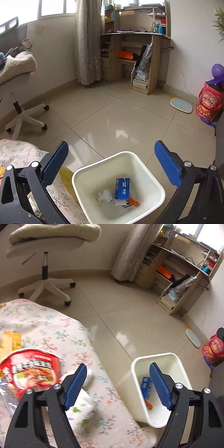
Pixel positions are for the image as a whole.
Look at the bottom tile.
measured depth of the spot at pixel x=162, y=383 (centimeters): 7.4
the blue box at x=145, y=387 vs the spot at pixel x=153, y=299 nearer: blue box at x=145, y=387
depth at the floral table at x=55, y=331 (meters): 0.280
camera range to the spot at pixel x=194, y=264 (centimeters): 79.2
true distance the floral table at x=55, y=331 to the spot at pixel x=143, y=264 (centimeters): 142.9
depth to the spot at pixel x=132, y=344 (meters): 0.684
